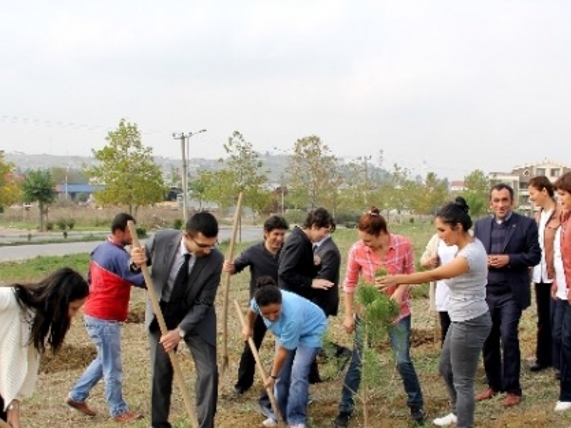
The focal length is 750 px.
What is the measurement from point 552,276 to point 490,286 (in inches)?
30.8

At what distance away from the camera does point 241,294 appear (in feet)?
47.7

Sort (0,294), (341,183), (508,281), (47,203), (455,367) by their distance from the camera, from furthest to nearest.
(47,203), (341,183), (508,281), (455,367), (0,294)

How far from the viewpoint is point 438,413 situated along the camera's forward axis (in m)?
5.93

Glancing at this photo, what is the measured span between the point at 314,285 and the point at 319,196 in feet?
112

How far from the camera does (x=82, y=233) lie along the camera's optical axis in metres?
40.1

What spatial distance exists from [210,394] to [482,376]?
3.01 m

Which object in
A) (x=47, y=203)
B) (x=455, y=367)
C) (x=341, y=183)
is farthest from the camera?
(x=47, y=203)

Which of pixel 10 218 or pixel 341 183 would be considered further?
pixel 10 218

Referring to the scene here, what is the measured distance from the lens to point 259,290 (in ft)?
17.3

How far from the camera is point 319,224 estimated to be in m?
6.49

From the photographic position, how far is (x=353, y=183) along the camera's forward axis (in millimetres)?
45622

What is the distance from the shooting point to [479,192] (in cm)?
5153

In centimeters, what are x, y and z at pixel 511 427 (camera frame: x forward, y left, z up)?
(526, -159, -150)

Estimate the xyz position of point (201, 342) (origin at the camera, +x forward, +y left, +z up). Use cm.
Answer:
(533, 59, -91)

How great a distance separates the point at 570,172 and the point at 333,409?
8.82 ft

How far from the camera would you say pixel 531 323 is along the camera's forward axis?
32.4ft

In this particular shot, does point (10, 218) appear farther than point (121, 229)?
Yes

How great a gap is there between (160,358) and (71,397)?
1575 millimetres

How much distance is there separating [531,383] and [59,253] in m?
22.0

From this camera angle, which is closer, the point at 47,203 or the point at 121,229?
the point at 121,229

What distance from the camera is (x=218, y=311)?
12465 mm

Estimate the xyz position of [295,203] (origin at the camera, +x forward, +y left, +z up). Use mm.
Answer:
(42657, -547, 620)
